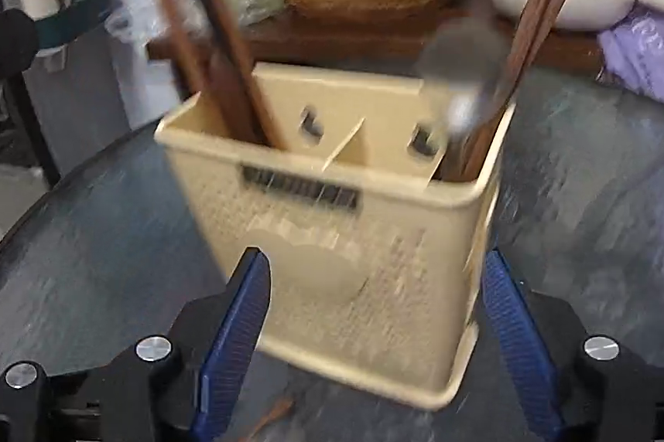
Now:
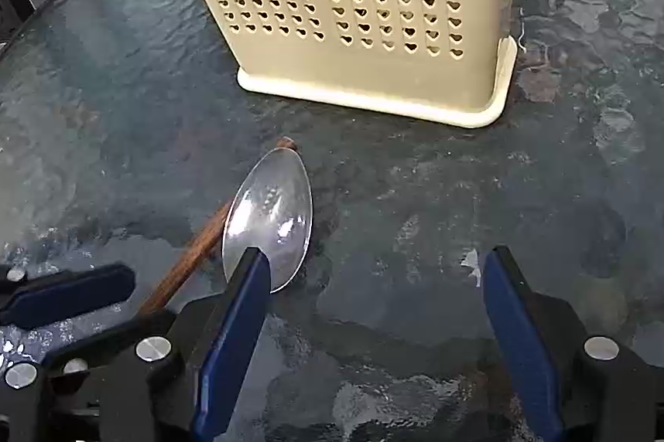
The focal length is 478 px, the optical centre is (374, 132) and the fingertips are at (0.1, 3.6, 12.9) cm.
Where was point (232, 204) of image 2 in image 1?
out of view
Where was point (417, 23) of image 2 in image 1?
[394, 345]
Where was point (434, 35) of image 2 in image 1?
[406, 353]
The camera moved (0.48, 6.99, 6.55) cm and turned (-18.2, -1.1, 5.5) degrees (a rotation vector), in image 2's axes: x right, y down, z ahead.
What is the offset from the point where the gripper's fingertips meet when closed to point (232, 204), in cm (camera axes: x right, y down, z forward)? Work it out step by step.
Same point in image 1: out of view, so can't triangulate
Depth by eye ~ 17.5 cm
Right of the camera ~ -5.4 cm
Down from the camera ~ 2.7 cm
Offset = (right, down, depth) - fingertips = (-5.4, 2.7, 17.5) - (0.1, 3.6, 12.9) = (-5.5, -0.9, 4.6) cm
Is that point where the fingertips would close? no
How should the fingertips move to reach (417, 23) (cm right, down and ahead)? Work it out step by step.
Same point in image 1: (394, 345)
Lens distortion: too large to triangulate
Depth by eye ~ 17.0 cm
Right of the camera = (x - centre x) * depth / focal length = (417 - 374) * 17.0 / 478 = 1.5 cm
Down from the camera = (y - centre y) * depth / focal length = (23 - 132) * 17.0 / 478 = -3.9 cm
Offset = (right, down, depth) - fingertips = (1.5, -3.9, 17.0) - (0.1, 3.6, 12.9) = (1.4, -7.5, 4.1) cm
Is that point where the fingertips would close? no
